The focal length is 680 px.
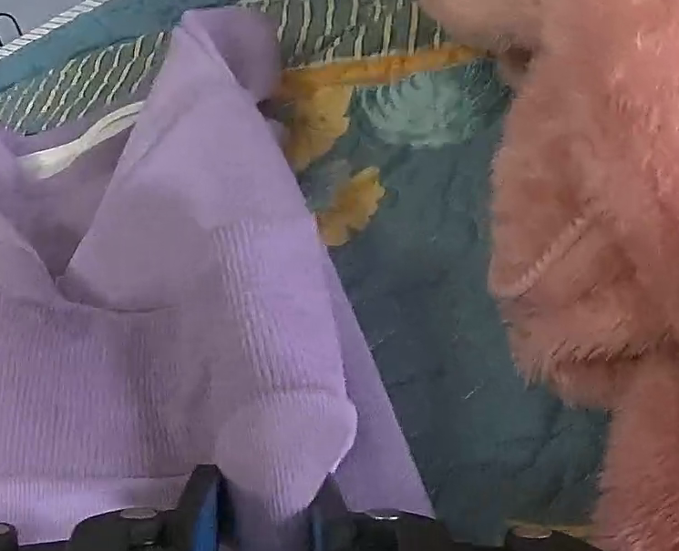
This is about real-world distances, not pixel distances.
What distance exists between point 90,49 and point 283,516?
0.458m

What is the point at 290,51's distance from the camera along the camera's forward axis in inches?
14.77

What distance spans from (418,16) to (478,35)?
116 millimetres

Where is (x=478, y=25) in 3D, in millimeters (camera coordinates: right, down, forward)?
(57, -100, 255)

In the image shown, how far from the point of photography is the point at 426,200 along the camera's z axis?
274mm

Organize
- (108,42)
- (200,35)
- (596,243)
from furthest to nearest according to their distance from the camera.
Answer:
1. (108,42)
2. (200,35)
3. (596,243)

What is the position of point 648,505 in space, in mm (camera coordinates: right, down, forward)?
(76, 54, 145)

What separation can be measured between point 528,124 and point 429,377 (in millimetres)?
90

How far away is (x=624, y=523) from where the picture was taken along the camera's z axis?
0.146 metres

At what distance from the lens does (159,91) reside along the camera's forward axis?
0.905ft

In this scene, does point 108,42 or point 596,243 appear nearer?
point 596,243

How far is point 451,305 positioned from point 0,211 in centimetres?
21.9

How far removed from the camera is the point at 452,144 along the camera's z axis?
0.293 m

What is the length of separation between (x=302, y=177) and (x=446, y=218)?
0.233 ft

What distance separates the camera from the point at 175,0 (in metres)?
0.454

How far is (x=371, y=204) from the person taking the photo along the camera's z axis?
0.279m

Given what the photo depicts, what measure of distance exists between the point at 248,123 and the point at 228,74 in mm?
45

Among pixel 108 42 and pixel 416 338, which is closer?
pixel 416 338

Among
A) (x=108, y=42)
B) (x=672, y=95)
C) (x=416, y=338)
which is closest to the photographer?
(x=672, y=95)

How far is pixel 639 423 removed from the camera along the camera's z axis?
0.162m

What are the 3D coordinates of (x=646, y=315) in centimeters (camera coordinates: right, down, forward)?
(8.3, 1.0, 16.9)

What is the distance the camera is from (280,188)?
8.06 inches

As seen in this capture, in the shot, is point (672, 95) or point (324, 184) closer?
point (672, 95)
